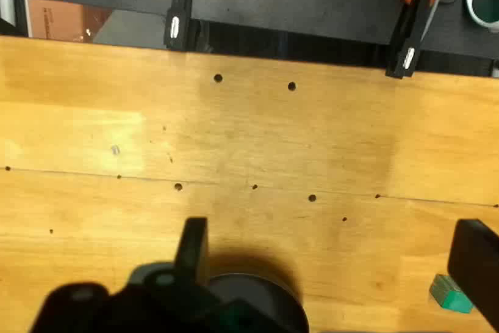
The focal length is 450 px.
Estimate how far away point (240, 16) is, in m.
0.48
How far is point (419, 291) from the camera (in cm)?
56.0
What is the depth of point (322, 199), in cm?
52.7
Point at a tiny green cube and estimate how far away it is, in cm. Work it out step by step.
Position in the image: (448, 294)
Edge pixels: (434, 278), (464, 313)
Span in the image = √((464 - 434)² + (313 - 278)²) = 46 px
Real span ≈ 5.7 cm
Depth = focal length · real span / span in the image = 450 · 5.7 / 46 = 55.8 cm
